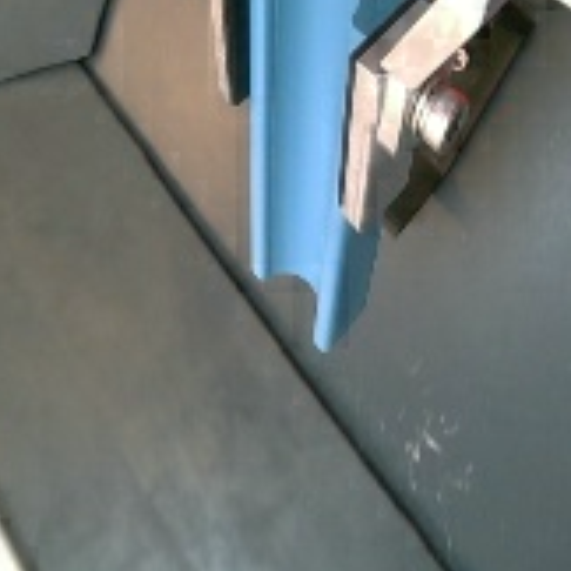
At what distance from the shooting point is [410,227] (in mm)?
339

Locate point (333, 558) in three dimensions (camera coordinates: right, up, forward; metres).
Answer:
(0.031, -0.132, 0.364)

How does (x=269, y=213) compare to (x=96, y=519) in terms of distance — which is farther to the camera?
(x=96, y=519)

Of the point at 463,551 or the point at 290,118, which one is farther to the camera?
the point at 463,551

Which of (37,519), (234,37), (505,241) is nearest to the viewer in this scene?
(234,37)

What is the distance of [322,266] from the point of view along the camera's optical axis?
0.563ft

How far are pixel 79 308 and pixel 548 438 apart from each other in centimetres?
32.7

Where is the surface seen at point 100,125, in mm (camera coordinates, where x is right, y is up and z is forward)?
(-158, 103, 462)

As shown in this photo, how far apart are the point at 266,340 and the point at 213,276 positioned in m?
0.056

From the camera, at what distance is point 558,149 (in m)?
0.285

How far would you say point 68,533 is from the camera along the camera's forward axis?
37.8 centimetres

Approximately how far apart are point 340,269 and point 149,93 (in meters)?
0.325

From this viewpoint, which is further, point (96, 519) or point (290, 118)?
point (96, 519)

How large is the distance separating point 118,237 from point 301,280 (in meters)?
0.151

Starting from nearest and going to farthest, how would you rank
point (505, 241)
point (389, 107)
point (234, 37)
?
point (389, 107)
point (234, 37)
point (505, 241)

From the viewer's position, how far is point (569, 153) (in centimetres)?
28.2

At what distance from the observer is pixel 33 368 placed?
1.341 feet

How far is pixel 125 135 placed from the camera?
17.98 inches

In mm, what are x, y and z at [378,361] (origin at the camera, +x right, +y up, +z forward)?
(62, -37, 368)

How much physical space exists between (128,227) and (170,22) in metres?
0.125

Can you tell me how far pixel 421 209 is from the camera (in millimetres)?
333

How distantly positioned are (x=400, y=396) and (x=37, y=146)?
13.16 inches

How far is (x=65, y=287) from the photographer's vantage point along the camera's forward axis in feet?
1.390
